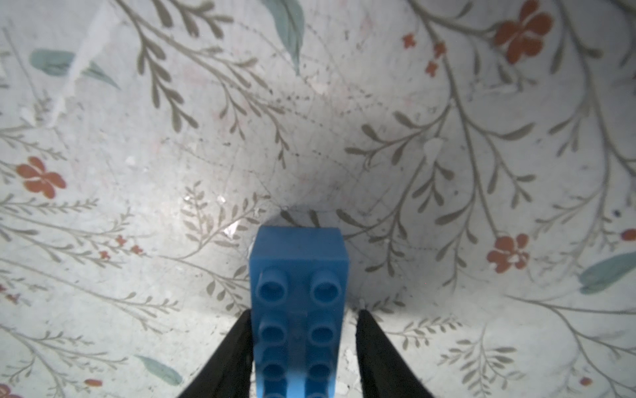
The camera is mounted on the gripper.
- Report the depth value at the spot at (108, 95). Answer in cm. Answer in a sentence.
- It's about 7.0cm away.
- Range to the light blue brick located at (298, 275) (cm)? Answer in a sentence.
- I'd say 7.0cm.
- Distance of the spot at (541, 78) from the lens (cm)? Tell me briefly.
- Approximately 7.2cm.
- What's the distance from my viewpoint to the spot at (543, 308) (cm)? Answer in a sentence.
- The depth is 10.5cm.
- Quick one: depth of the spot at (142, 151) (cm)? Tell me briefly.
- Somewhere near 7.6cm.
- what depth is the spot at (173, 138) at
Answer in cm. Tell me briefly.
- 7.5cm from the camera.
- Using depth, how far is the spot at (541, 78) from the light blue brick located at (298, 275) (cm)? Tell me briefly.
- roughly 9.9cm
